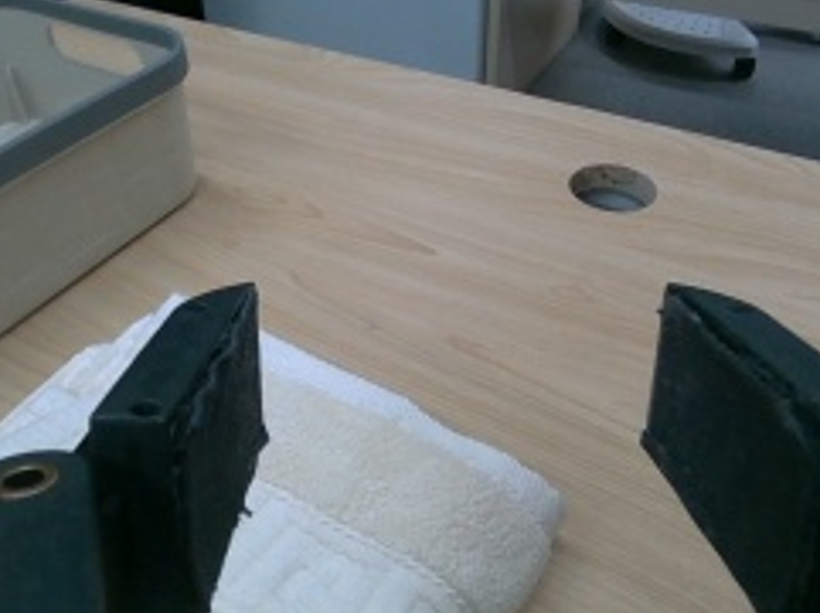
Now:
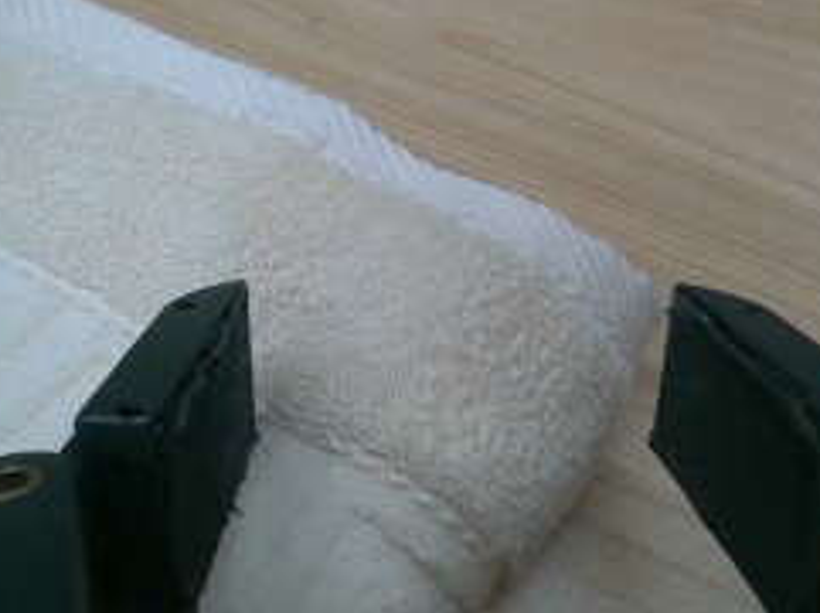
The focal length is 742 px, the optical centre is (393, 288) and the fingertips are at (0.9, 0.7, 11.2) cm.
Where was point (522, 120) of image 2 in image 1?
[496, 396]
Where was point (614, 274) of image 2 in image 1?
[540, 490]
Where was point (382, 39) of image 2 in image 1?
[413, 340]
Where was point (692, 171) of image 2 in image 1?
[592, 430]
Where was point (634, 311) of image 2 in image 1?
[550, 510]
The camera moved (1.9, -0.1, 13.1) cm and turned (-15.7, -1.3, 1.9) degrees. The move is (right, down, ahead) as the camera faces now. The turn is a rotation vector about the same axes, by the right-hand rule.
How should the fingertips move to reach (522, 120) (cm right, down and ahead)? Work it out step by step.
Match in image 1: (496, 396)
Lens distortion: small
Without the rotation = (496, 396) rotated by (15.7, 1.3, -1.9) degrees = (513, 188)
Disparity in y = 188 - 120 = 68 px
Pixels from centre = 188 - 288 = -100 px
Depth = (focal length * move down - pixels from centre * move ahead) / disparity = (742 * (-0.1) - (-100) * 13.1) / 68 = (-74.2 - (-1310)) / 68 = 1235.8 / 68 = 18.2 cm
Right of the camera = (x - centre x) * depth / focal length = (522 - 393) * 18.2 / 742 = 3.2 cm
Down from the camera = (y - centre y) * depth / focal length = (120 - 288) * 18.2 / 742 = -4.1 cm
Offset = (right, down, depth) - fingertips = (3.2, -4.1, 18.2) - (0.9, 0.7, 11.2) = (2.3, -4.8, 7.0) cm
If I closed now, would that point be between the fingertips? no
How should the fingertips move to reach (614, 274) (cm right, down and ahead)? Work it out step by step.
Match in image 1: (540, 490)
Lens distortion: small
Without the rotation = (540, 490) rotated by (15.7, 1.3, -1.9) degrees = (555, 277)
Disparity in x = 555 - 614 = -59 px
Pixels from centre = 555 - 393 = 162 px
Depth = (focal length * move right - pixels from centre * move ahead) / disparity = (742 * 1.9 - 162 * 13.1) / (-59) = (1409.8 - 2122.2) / (-59) = -712.4 / (-59) = 12.1 cm
Right of the camera = (x - centre x) * depth / focal length = (614 - 393) * 12.1 / 742 = 3.6 cm
Down from the camera = (y - centre y) * depth / focal length = (274 - 288) * 12.1 / 742 = -0.2 cm
Offset = (right, down, depth) - fingertips = (3.6, -0.2, 12.1) - (0.9, 0.7, 11.2) = (2.7, -0.9, 0.9) cm
If I closed now, would that point be between the fingertips? maybe
